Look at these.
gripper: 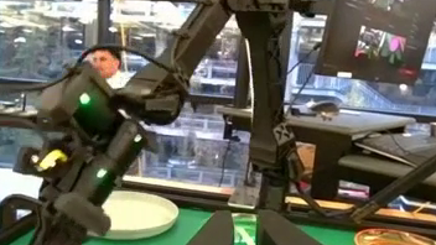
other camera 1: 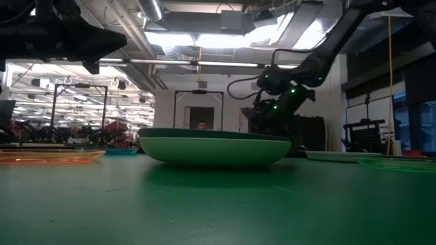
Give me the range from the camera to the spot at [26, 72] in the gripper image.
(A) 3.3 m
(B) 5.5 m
A
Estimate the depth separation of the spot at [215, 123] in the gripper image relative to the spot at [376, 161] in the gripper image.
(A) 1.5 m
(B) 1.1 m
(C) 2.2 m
C
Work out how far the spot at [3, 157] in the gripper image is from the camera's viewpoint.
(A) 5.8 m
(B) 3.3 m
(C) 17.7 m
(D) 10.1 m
B
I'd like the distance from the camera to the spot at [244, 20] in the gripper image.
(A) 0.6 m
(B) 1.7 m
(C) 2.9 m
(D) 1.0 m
A
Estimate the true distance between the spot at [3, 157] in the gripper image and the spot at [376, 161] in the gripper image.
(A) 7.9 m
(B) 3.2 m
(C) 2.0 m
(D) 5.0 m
B
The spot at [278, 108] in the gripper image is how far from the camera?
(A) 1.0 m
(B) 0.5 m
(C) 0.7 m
C
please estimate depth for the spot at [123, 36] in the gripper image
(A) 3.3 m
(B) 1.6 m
A
